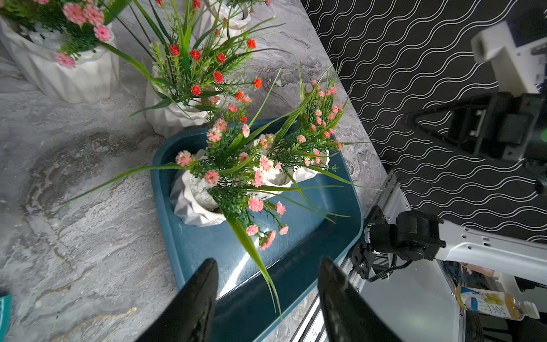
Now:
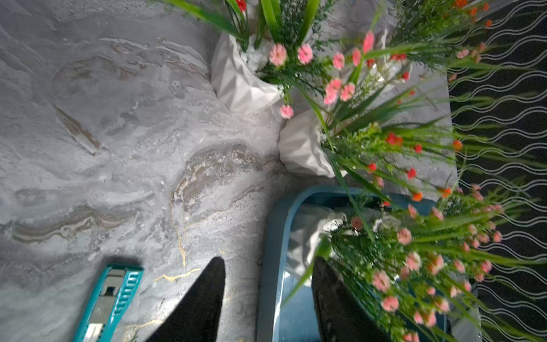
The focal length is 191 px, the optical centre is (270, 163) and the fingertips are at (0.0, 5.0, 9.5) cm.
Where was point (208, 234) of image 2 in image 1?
[93, 230]
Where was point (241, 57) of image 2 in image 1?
[21, 34]
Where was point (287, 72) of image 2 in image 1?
[79, 35]
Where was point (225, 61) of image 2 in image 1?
[10, 45]
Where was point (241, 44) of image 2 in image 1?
[26, 24]
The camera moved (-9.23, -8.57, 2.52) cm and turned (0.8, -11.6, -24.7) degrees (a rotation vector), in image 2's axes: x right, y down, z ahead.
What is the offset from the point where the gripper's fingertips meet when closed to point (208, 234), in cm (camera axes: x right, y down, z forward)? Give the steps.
Same point in image 1: (93, 230)
Lens distortion: small
Without the rotation = (93, 230) rotated by (-0.8, 11.6, 24.7) degrees = (143, 162)
Shift in y = 162 - 234 = -72 px
Pixels from centre = 162 - 163 = -1 px
Depth = (focal length * move down - pixels from centre * move ahead) / shift = (191 * (-8.57) - (-1) * 2.52) / (-72) = (-1636.87 - (-2.52)) / (-72) = -1634.35 / (-72) = 22.7 cm
Right of the camera ≈ -7.3 cm
Down from the camera ≈ 8.0 cm
Offset = (right, down, depth) - fingertips = (-7.3, 8.0, 22.7) - (0.0, 5.0, 9.5) = (-7.3, 3.0, 13.2) cm
Would closing now pinch that exact spot? no
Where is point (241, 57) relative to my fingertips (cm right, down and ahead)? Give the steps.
Same point in image 1: (21, 34)
Lens distortion: small
Without the rotation = (21, 34) rotated by (-0.8, 11.6, 24.7) degrees = (162, -9)
Shift in x = 162 - 241 = -79 px
Pixels from centre = 162 - 270 = -108 px
Depth = (focal length * move right - pixels from centre * move ahead) / shift = (191 * (-9.23) - (-108) * 2.52) / (-79) = (-1762.93 - (-272.16)) / (-79) = -1490.77 / (-79) = 18.9 cm
Right of the camera ≈ -2.8 cm
Down from the camera ≈ -9.8 cm
Offset = (right, down, depth) - fingertips = (-2.8, -9.8, 18.9) - (0.0, 5.0, 9.5) = (-2.8, -14.8, 9.4) cm
Would closing now pinch that exact spot? no
